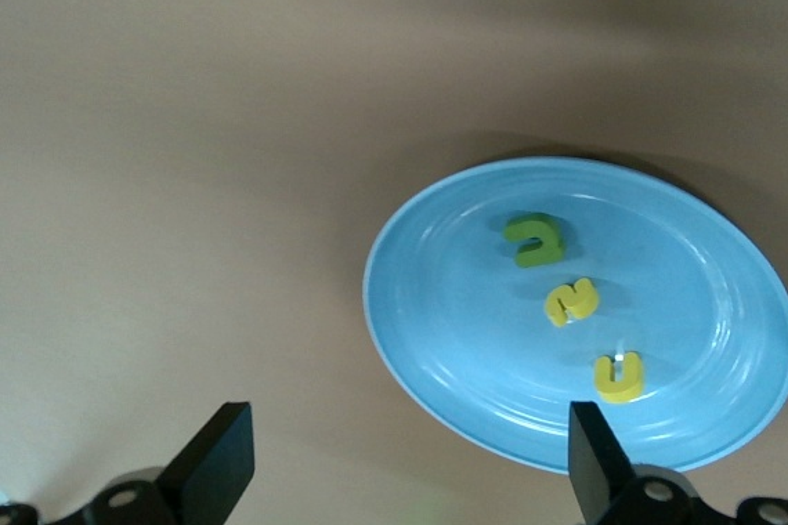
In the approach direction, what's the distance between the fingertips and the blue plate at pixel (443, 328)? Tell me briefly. The approach-axis offset between the TCP and the blue plate at pixel (443, 328) is 121 millimeters.
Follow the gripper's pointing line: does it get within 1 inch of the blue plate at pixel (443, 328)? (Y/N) Y
